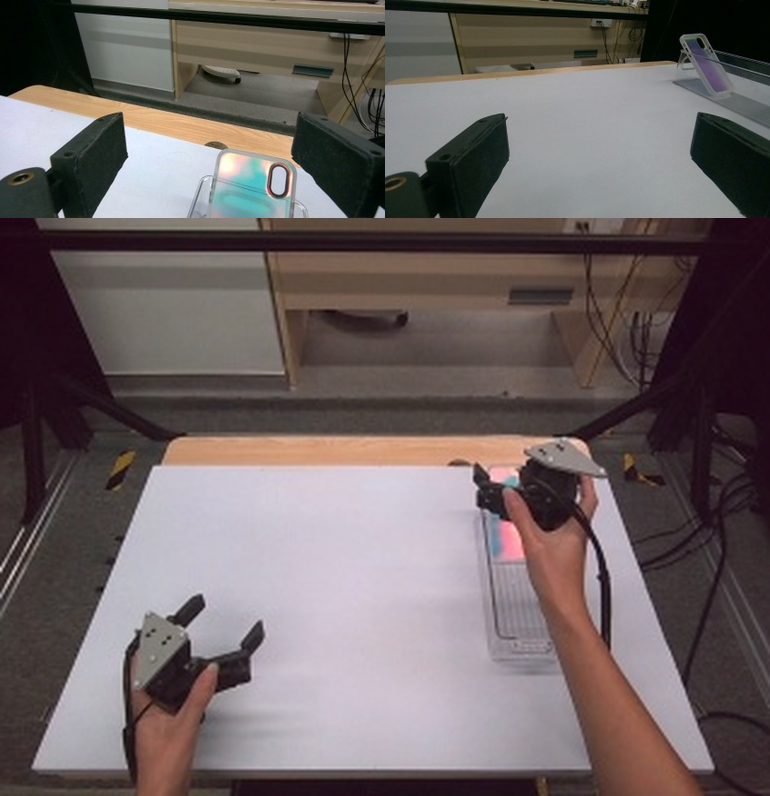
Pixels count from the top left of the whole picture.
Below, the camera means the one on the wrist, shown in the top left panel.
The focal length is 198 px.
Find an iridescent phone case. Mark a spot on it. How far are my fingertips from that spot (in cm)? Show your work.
Where the fingertips would meet: at (207, 120), depth ~ 11.2 cm
Iridescent phone case: at (251, 191), depth ~ 18.9 cm
Forward = object depth - fingertip depth = 18.9 - 11.2 = 7.7 cm
Right of the fingertips ~ 4.9 cm
Down from the fingertips ~ 7.3 cm
Total distance = sqrt(forward**2 + right**2 + down**2) = sqrt(7.7**2 + 4.9**2 + 7.3**2) = 11.7 cm
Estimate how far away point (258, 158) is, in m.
0.193
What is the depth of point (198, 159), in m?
0.316
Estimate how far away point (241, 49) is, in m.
1.270
